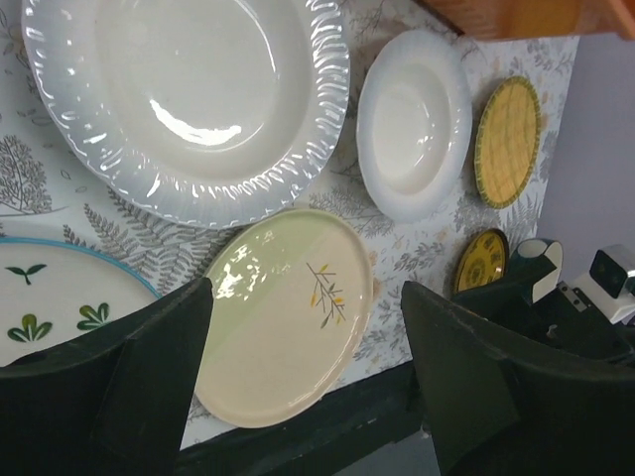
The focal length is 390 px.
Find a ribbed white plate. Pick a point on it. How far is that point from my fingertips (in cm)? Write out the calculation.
Where the fingertips would meet: pixel (306, 288), depth ~ 14.9 cm
Ribbed white plate: pixel (189, 100), depth ~ 26.1 cm
Ahead = object depth - fingertip depth = 26.1 - 14.9 = 11.2 cm
Right of the fingertips ~ -8.0 cm
Down from the fingertips ~ -11.3 cm
Distance = sqrt(ahead**2 + right**2 + down**2) = sqrt(11.2**2 + (-8.0)**2 + (-11.3)**2) = 17.8 cm
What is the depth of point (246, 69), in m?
0.28
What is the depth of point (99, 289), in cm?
25.6
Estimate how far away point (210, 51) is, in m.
0.26
